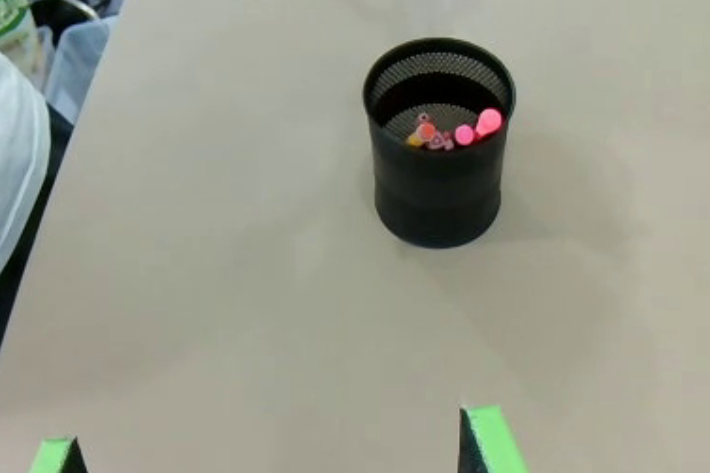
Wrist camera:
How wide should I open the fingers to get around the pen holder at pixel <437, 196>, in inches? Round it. 3
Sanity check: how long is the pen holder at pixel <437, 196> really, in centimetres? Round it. 12
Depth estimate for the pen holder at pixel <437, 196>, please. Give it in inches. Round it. 15
